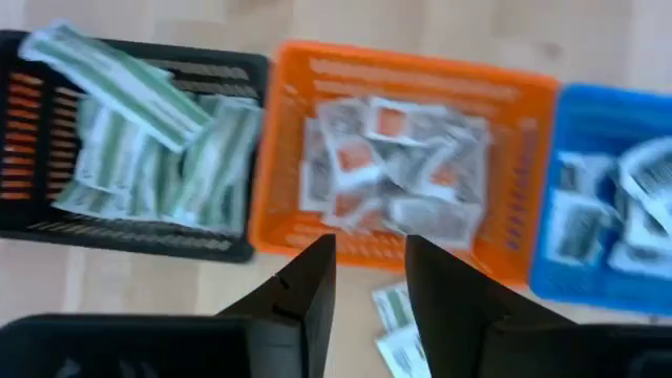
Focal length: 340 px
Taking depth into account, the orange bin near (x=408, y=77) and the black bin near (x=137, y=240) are 7.0 inches apart.
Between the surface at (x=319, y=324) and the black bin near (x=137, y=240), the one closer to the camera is the surface at (x=319, y=324).
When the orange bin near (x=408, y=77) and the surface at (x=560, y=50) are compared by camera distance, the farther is the surface at (x=560, y=50).
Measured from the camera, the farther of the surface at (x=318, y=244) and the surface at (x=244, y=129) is the surface at (x=244, y=129).
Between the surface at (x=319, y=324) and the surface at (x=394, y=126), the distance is 6.3 inches.
